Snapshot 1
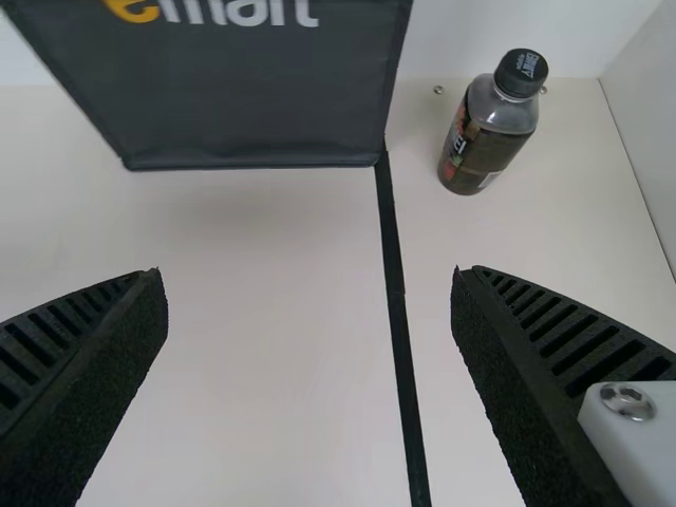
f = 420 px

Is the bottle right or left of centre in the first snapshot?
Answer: Right
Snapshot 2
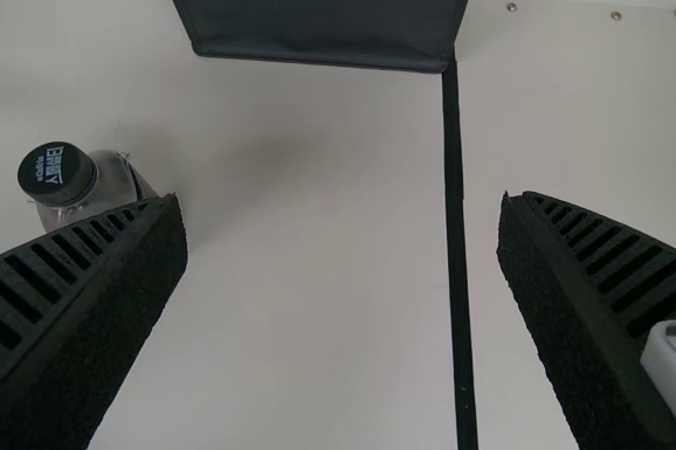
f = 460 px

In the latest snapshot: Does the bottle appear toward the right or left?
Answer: Left
